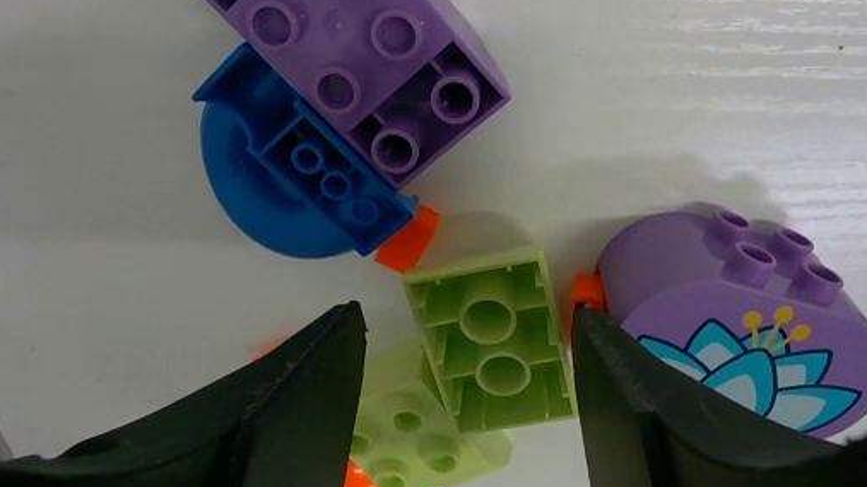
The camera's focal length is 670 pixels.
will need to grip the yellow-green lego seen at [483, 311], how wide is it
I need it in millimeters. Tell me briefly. About 32 mm.
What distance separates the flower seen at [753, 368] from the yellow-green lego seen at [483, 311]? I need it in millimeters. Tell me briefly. It's about 60 mm.
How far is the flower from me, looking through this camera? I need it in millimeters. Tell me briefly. Looks like 141 mm.
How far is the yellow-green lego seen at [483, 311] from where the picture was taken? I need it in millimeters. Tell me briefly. 155 mm.
